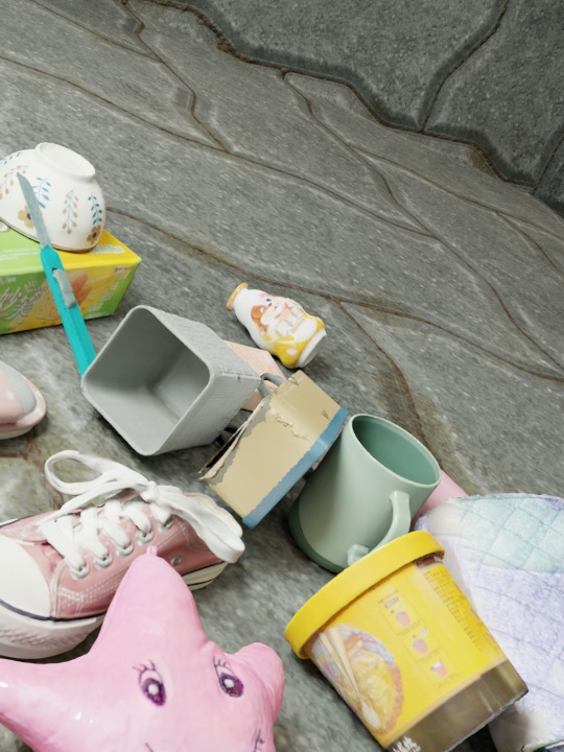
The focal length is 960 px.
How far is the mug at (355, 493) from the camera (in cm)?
73.9
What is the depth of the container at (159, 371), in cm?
77.6
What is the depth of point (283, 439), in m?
0.70
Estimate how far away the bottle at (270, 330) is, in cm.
103.7
